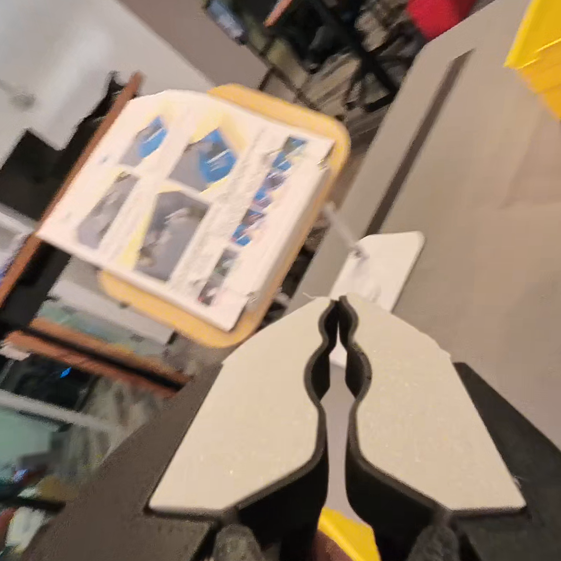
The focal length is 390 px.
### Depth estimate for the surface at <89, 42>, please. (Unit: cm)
441.1 cm

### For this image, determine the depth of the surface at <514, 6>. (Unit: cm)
67.5 cm

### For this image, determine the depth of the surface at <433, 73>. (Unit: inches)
31.3 in

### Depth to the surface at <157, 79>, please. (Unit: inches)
182.3 in

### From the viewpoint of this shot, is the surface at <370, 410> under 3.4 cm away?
no

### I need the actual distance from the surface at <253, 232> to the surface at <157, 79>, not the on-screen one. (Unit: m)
4.730 m

